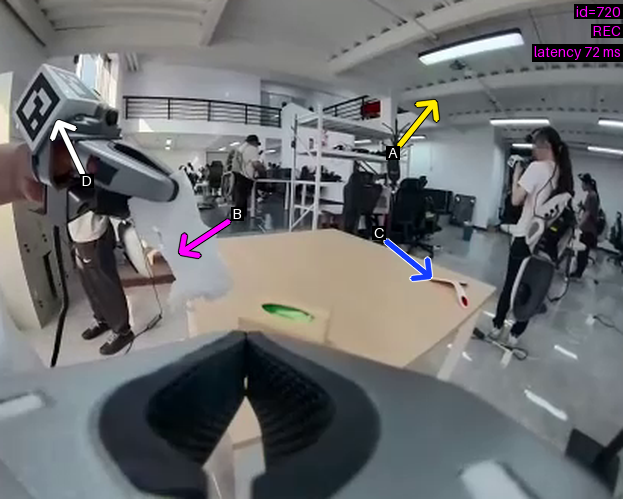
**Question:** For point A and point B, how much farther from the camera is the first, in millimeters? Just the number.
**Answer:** 3876

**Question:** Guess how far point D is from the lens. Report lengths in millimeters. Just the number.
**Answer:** 100

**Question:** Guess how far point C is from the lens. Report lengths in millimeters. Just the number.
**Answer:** 898

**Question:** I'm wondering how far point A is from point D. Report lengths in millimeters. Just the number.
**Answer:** 5657

